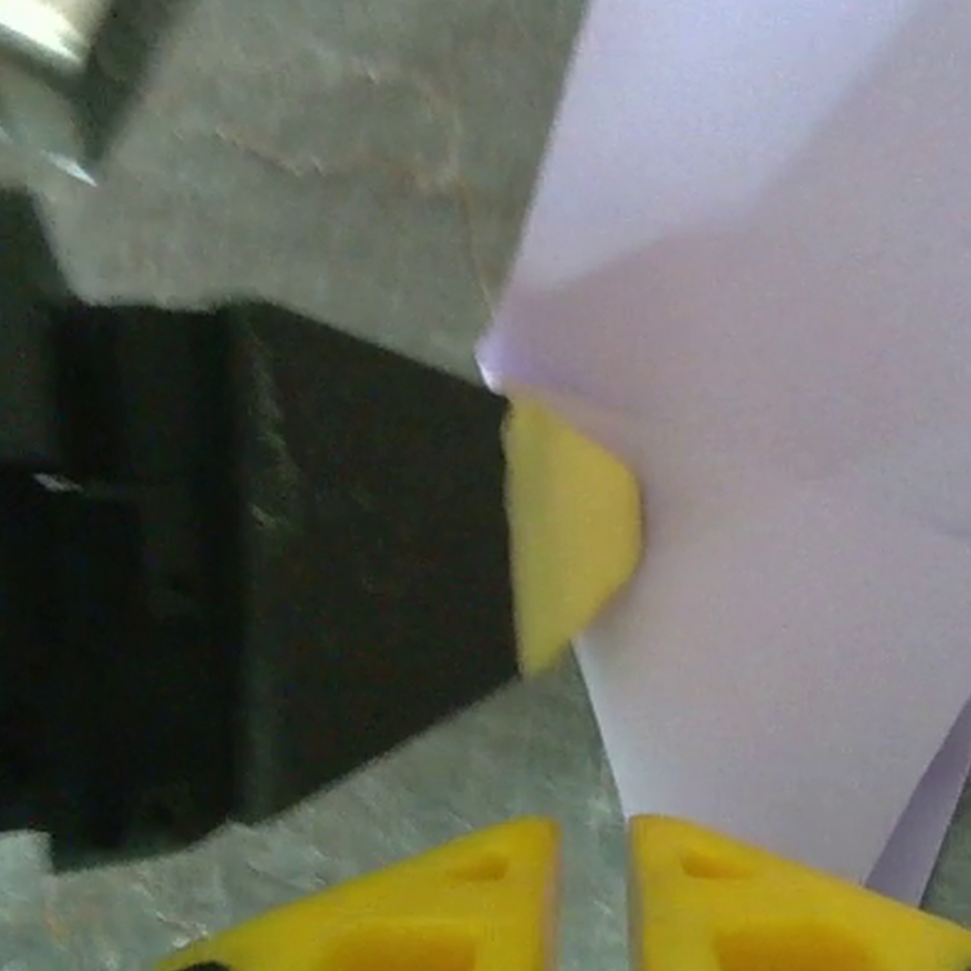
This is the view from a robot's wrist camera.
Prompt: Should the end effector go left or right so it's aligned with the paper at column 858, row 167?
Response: Right, I think.

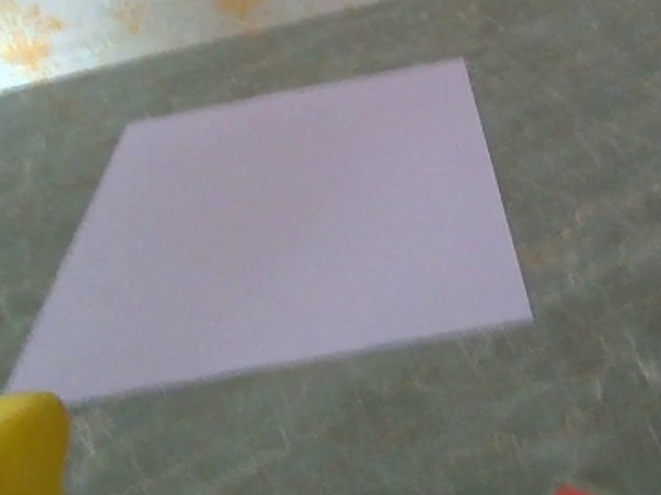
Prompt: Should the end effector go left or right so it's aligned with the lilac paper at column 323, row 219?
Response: Left, I think.

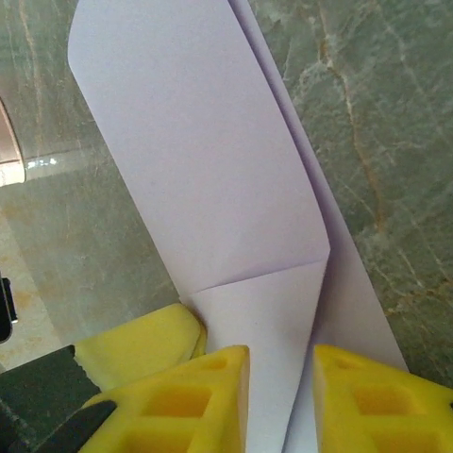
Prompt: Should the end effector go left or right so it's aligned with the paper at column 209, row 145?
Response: Left, I think.

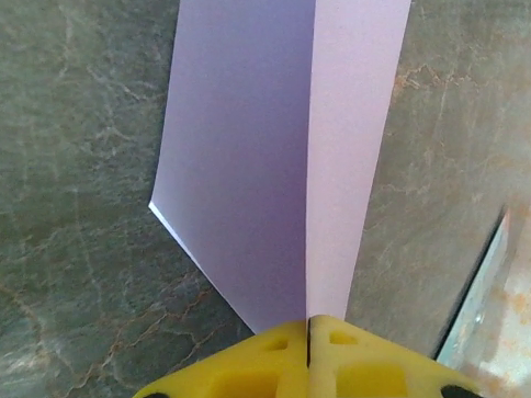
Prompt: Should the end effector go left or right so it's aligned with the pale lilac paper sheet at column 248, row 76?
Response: Left, I think.

